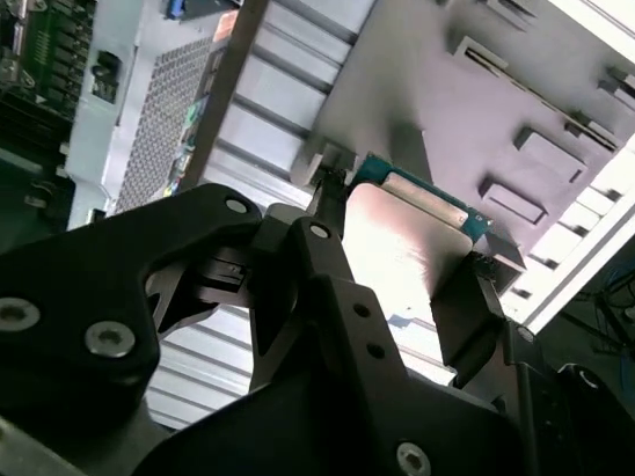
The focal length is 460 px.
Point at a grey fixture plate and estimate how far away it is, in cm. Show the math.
Pixel: (477, 115)
Endpoints: (350, 56), (592, 178)
Apparent size = √((592 - 350)² + (178 - 56)²) = 271 px
Physical size ≈ 21.6 cm
Distance = focal length × physical size / apparent size = 460 × 21.6 / 271 = 36.7 cm
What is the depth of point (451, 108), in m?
0.35
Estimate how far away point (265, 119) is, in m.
0.36
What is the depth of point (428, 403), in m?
0.08
